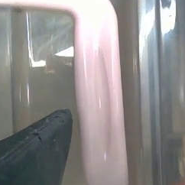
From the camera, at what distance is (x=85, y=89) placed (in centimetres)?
14.8

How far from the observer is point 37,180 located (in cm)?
11.7

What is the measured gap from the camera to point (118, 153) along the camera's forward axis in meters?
0.151

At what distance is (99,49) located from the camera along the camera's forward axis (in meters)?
0.148

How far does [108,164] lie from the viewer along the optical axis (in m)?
0.149

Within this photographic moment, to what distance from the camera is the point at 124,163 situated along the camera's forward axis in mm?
152

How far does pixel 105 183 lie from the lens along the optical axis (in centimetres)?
15.0

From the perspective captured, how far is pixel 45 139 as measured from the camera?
12.4cm

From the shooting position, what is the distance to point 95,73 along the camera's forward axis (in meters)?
0.148

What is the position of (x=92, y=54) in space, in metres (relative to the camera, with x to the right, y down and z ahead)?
(0.001, -0.017, 0.148)
